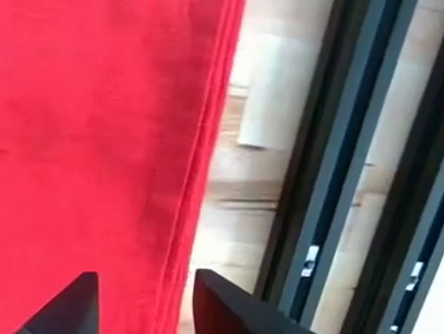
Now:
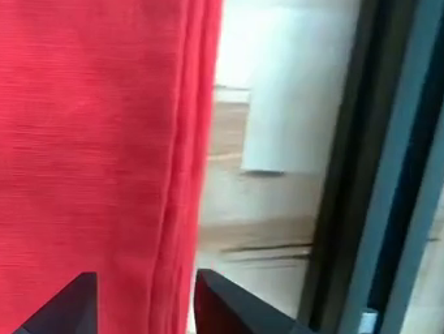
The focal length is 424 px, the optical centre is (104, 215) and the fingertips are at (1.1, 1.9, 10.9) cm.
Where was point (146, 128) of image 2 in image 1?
[181, 106]
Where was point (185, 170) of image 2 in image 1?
[205, 144]
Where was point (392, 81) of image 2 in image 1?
[338, 92]
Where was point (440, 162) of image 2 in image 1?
[362, 152]
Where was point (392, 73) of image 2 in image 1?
[338, 87]
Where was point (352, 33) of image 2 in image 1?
[316, 57]
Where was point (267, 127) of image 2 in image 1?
[257, 115]
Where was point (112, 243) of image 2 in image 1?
[148, 185]
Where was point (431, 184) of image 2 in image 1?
[355, 168]
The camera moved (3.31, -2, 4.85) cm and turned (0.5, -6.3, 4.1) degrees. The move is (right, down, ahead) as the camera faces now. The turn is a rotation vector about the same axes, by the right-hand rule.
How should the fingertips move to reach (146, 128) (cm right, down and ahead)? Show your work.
Same point in image 1: (181, 106)
Lens distortion: small
Corrected for the turn = (181, 106) rotated by (-0.5, 6.3, -4.1) degrees = (222, 100)
Shift in x = 222 - 146 = 76 px
Pixels from centre = 222 - 104 = 118 px
Depth = (focal length * move right - pixels from centre * move ahead) / shift = (424 * 3.31 - 118 * 4.85) / 76 = (1403.44 - 572.3) / 76 = 831.14 / 76 = 10.9 cm
Right of the camera = (x - centre x) * depth / focal length = (146 - 104) * 10.9 / 424 = 1.1 cm
Down from the camera = (y - centre y) * depth / focal length = (128 - 215) * 10.9 / 424 = -2.2 cm
Offset = (right, down, depth) - fingertips = (1.1, -2.2, 10.9) - (1.1, 1.9, 10.9) = (0.0, -4.1, 0.0) cm
Between the fingers? no
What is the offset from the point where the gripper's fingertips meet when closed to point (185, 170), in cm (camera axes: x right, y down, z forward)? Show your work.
Same point in image 1: (205, 144)
Lens distortion: small
Corrected for the turn = (205, 144) rotated by (-0.5, 6.3, -4.1) degrees = (250, 137)
Shift in x = 250 - 185 = 65 px
Pixels from centre = 250 - 104 = 146 px
Depth = (focal length * move right - pixels from centre * move ahead) / shift = (424 * 3.31 - 146 * 4.85) / 65 = (1403.44 - 708.1) / 65 = 695.34 / 65 = 10.7 cm
Right of the camera = (x - centre x) * depth / focal length = (185 - 104) * 10.7 / 424 = 2.0 cm
Down from the camera = (y - centre y) * depth / focal length = (170 - 215) * 10.7 / 424 = -1.1 cm
Offset = (right, down, depth) - fingertips = (2.0, -1.1, 10.7) - (1.1, 1.9, 10.9) = (0.9, -3.0, -0.2) cm
Between the fingers? no
